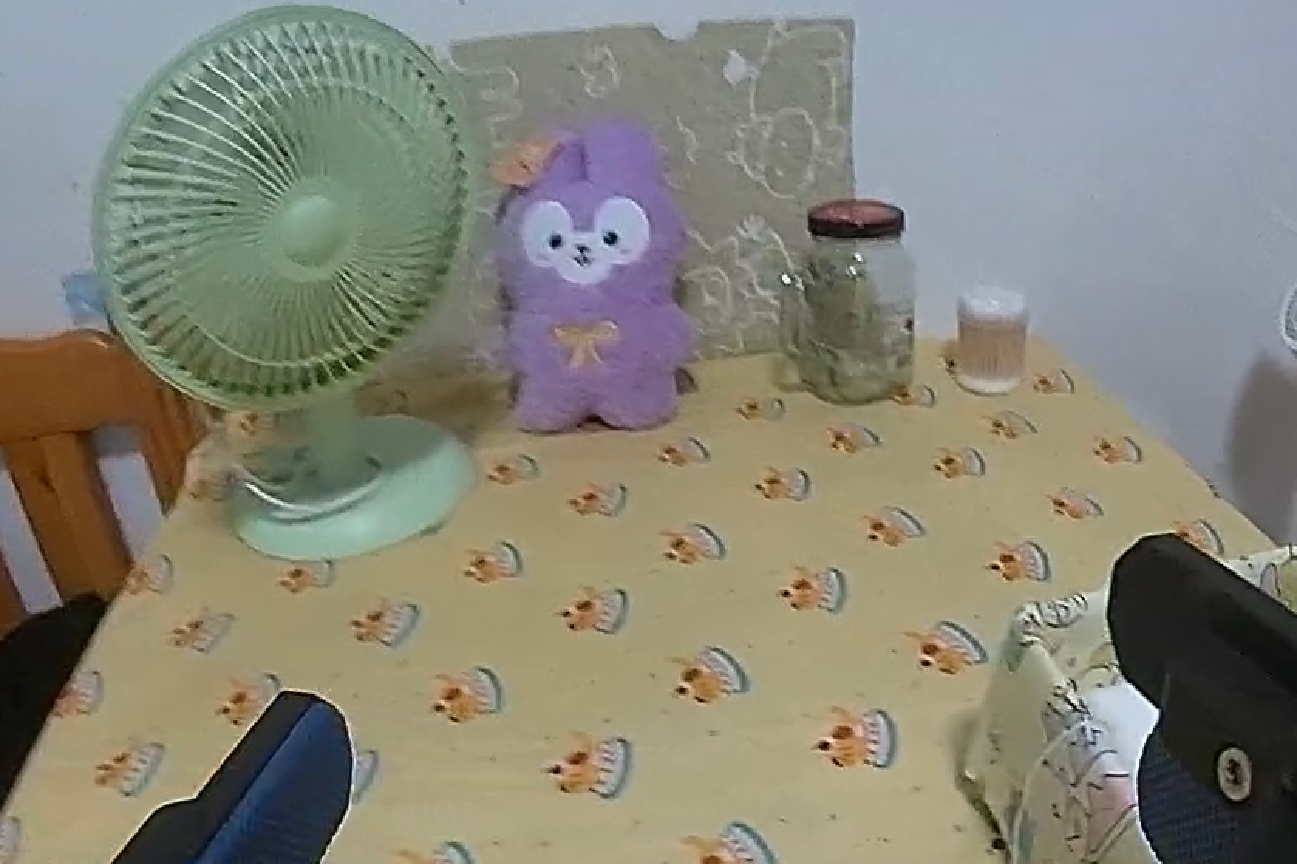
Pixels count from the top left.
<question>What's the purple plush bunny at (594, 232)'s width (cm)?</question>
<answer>Approximately 12.6 centimetres.</answer>
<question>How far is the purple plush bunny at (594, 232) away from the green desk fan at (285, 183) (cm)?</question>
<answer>The distance is about 27.0 centimetres.</answer>
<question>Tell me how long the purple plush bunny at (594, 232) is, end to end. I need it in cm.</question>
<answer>Looks like 22.3 centimetres.</answer>
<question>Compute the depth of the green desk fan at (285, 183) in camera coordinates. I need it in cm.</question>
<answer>Somewhere near 42.2 centimetres.</answer>
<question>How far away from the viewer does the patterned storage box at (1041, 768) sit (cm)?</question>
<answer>29.3 centimetres or so.</answer>
